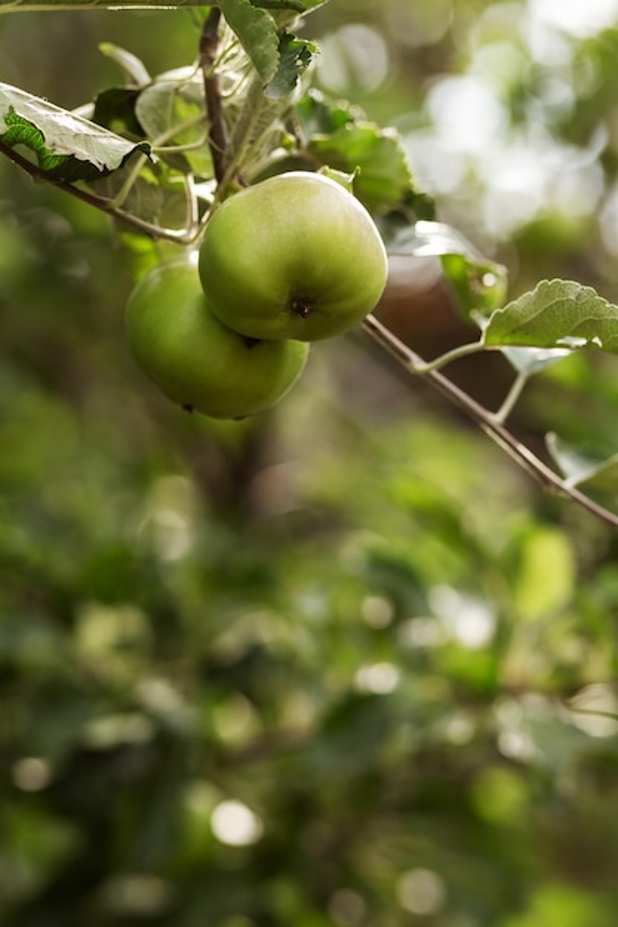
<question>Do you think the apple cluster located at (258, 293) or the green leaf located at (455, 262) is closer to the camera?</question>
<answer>The apple cluster is closer.</answer>
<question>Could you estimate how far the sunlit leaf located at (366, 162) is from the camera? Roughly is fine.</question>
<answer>Approximately 68 centimetres.</answer>
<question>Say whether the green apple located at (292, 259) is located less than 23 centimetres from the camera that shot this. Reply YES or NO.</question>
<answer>NO</answer>
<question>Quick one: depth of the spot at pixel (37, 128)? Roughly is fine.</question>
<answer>55 centimetres, roughly.</answer>
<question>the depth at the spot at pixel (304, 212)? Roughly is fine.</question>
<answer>57 centimetres, roughly.</answer>
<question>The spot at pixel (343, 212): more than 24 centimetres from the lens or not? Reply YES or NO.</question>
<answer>YES</answer>
